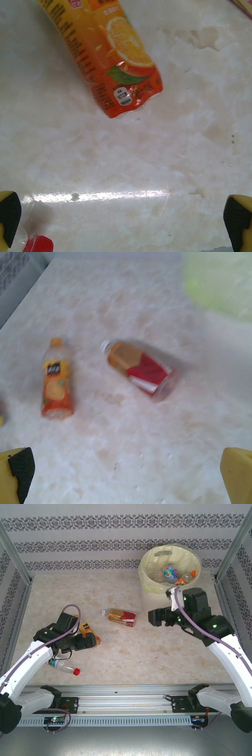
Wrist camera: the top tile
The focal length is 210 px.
Question: How far is the orange bottle @ (113, 68) from the end effector fingertips?
Answer: 10.0 centimetres.

